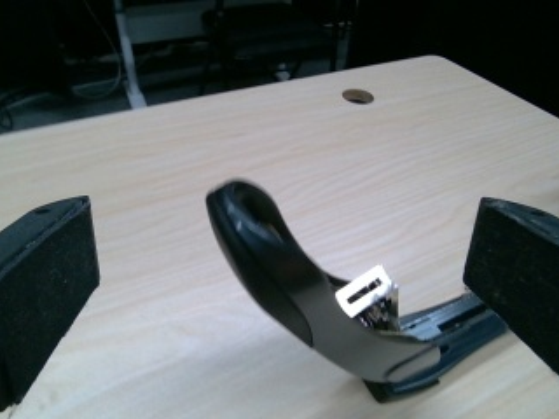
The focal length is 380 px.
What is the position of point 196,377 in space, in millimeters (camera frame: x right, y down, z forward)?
(-61, 124, 274)

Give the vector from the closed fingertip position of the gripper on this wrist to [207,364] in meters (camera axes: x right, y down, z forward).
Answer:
(-0.057, 0.115, 0.170)

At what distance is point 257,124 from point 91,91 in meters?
1.563

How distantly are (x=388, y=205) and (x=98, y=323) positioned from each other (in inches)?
12.27

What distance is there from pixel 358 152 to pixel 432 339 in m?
0.275

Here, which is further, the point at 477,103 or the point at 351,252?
the point at 477,103

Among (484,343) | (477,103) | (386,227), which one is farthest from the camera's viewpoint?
(477,103)

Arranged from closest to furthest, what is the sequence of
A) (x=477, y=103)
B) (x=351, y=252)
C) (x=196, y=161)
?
1. (x=351, y=252)
2. (x=196, y=161)
3. (x=477, y=103)

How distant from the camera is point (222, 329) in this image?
0.304 metres

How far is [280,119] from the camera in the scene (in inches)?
21.04

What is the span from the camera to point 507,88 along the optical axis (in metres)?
1.249

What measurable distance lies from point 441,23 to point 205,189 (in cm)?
136.1

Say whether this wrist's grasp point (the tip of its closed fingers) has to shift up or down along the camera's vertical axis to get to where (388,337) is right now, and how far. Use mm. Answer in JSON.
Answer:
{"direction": "down", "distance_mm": 57}

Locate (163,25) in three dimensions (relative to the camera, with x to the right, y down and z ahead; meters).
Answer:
(-0.510, -0.808, 1.626)

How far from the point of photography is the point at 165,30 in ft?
5.402

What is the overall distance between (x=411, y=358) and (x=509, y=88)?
1307 mm

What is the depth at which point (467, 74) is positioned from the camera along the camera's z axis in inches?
27.25

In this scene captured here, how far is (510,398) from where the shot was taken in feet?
0.945

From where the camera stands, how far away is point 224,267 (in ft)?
1.136

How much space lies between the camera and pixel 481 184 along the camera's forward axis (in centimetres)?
46.8

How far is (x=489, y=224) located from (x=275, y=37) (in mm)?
1317

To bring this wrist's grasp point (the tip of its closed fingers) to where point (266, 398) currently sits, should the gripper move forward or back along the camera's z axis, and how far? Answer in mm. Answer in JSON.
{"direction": "forward", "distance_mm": 157}

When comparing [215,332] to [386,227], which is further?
[386,227]

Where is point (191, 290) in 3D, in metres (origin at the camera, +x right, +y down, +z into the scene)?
(-0.077, 0.071, 0.326)

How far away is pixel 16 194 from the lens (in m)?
0.387

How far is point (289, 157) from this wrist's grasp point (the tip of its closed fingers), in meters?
0.366

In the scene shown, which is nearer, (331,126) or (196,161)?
(196,161)
